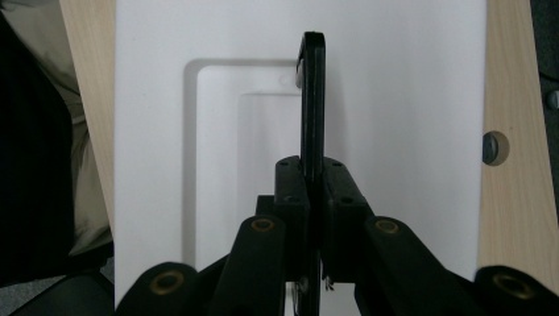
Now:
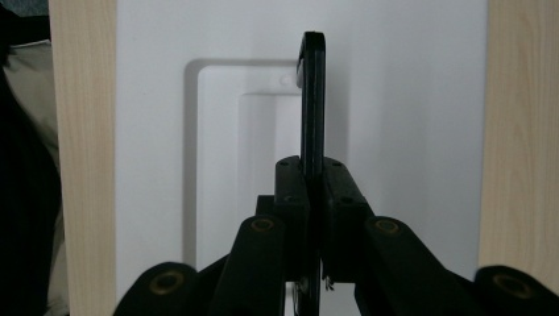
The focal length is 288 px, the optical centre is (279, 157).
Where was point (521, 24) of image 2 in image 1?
out of view
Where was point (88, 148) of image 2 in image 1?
[98, 48]
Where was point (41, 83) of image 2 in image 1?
[38, 17]
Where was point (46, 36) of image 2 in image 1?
out of view
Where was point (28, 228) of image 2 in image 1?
[47, 148]
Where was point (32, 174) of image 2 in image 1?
[43, 99]
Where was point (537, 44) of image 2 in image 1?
out of view
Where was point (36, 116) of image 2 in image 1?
[38, 50]
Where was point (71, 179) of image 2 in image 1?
[86, 78]
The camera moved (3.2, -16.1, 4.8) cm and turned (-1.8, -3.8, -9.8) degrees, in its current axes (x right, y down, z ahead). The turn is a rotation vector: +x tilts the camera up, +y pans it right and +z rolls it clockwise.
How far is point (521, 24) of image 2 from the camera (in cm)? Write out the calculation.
In image 1: out of view, so can't triangulate
Depth by eye ≈ 30.3 cm
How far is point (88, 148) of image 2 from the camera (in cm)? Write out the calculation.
In image 1: (98, 48)
Lens distortion: small
With the camera's turn undone = (98, 48) rotated by (1.8, 3.8, 9.8) degrees = (142, 15)
Disparity in y = 15 − 148 = -133 px
Pixels from centre = 15 − 157 = -142 px
Depth = (focal length × move down − pixels from centre × move ahead) ÷ disparity = (288 × (-16.1) − (-142) × 4.8) ÷ (-133) = (-4636.8 − (-681.6)) ÷ (-133) = -3955.2 ÷ (-133) = 29.7 cm
